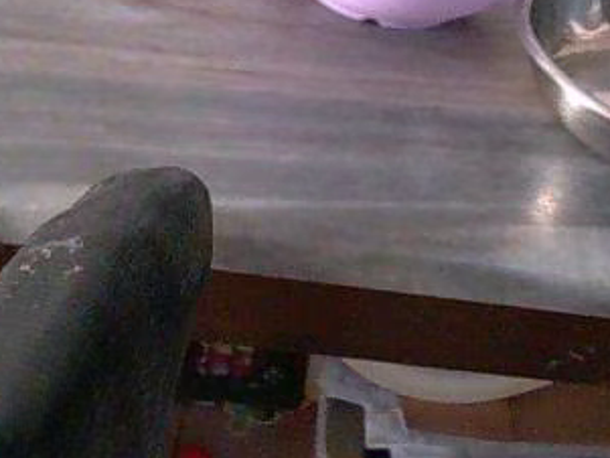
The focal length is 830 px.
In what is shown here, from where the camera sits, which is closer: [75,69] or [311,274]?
[311,274]

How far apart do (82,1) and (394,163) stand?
0.439ft

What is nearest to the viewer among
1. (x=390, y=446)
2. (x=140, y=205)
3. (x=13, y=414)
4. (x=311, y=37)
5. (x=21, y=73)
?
(x=13, y=414)

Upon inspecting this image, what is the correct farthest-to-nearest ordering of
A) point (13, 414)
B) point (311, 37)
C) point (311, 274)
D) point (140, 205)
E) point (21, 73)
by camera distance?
point (311, 37)
point (21, 73)
point (311, 274)
point (140, 205)
point (13, 414)

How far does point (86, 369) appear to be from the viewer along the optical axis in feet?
0.222

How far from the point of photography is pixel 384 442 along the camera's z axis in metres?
0.716

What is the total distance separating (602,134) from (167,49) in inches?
5.82

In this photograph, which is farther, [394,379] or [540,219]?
[394,379]

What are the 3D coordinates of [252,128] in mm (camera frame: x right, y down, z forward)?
(-16, -31, 255)

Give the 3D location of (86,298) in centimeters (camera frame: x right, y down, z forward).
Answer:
(-1.8, 0.6, 7.1)

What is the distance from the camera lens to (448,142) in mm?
261

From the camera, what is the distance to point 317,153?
0.249 meters

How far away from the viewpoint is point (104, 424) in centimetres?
7.1

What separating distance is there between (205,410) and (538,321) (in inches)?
32.24

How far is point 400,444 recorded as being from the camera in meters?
0.713

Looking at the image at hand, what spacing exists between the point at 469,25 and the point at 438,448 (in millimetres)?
477

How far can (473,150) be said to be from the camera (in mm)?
259

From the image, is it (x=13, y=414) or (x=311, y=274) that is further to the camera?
(x=311, y=274)

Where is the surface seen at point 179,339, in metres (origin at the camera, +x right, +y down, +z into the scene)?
(-0.013, 0.012, 0.092)

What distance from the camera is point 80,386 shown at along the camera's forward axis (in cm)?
6.7

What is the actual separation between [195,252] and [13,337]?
33mm

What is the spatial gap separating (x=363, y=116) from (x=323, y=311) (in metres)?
0.070

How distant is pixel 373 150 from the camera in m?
0.253
